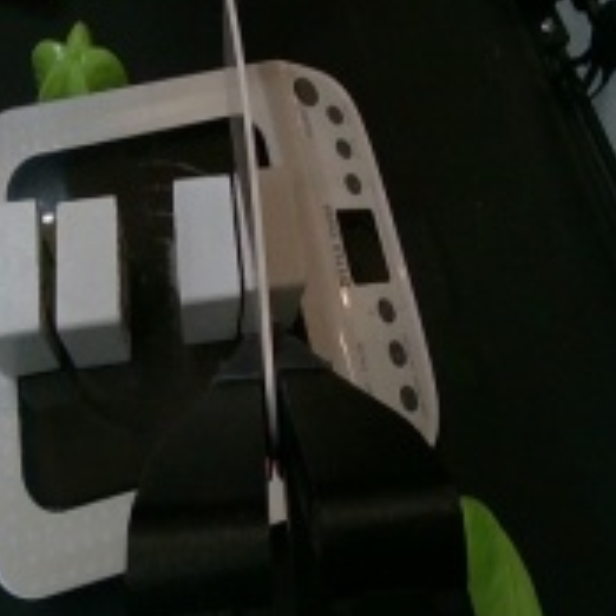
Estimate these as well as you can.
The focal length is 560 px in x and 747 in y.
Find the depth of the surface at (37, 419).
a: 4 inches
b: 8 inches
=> b
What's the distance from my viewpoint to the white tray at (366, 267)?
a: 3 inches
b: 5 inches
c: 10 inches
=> c
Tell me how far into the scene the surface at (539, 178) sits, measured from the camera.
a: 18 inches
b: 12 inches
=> b
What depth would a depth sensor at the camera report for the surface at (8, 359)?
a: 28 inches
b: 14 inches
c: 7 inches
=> c
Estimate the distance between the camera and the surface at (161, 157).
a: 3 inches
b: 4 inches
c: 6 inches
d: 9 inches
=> d
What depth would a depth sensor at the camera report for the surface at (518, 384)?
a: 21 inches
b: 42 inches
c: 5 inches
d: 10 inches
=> d
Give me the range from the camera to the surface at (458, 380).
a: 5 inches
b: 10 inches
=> b
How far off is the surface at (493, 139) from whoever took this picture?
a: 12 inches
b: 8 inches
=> a
